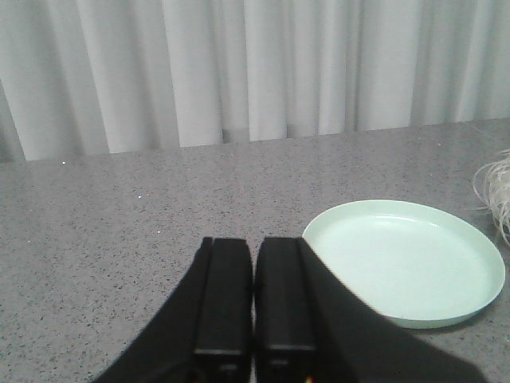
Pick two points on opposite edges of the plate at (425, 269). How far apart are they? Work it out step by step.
Real size ≈ 17.2 cm
Opposite edges: (330, 208), (483, 306)
Size in the image = √((483 − 330)² + (306 − 208)²) = 182 px
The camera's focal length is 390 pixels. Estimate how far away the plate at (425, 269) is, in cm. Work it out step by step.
Distance = focal length × real size ÷ size in the image = 390 × 17.2 ÷ 182 = 36.9 cm
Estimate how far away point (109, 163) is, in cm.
64.9
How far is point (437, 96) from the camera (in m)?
0.757
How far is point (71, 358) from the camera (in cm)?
33.6
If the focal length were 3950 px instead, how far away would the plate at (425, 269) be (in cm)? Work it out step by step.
Distance = focal length × real size ÷ size in the image = 3950 × 17.2 ÷ 182 = 373.3 cm
